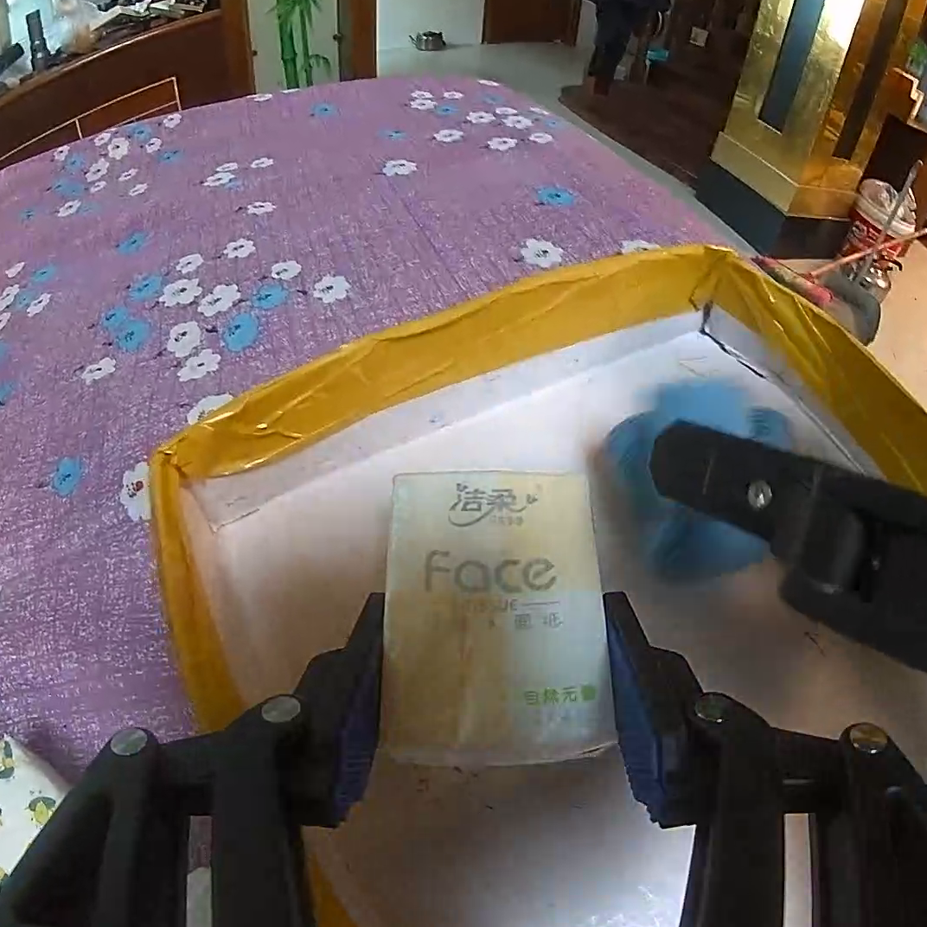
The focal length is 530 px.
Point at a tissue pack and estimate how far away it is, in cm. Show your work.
Position in the image: (496, 604)
Endpoints: (384, 620), (603, 617)
Size in pixels = √((603 - 384)² + (620 - 617)²) = 219 px
True size ≈ 4.5 cm
Depth = focal length · true size / size in pixels = 530 · 4.5 / 219 = 10.9 cm
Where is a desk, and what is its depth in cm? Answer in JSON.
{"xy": [293, 197], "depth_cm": 28.4}
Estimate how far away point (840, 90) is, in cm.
115.6
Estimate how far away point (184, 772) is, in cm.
6.2
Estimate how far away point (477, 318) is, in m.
0.16
